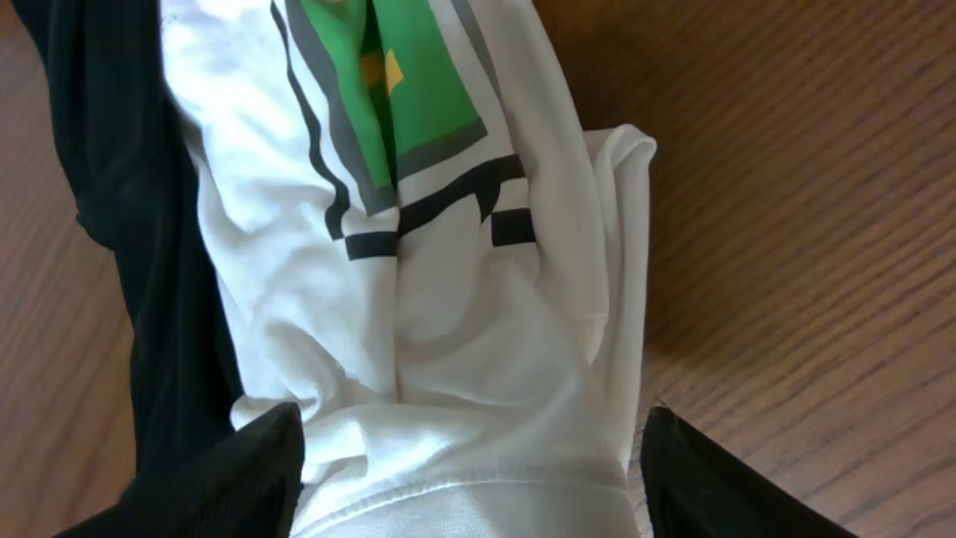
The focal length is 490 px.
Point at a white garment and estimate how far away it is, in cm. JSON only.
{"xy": [450, 351], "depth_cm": 12.0}
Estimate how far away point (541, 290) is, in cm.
12.4
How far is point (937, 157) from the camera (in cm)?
11.7
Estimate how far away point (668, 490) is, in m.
0.083
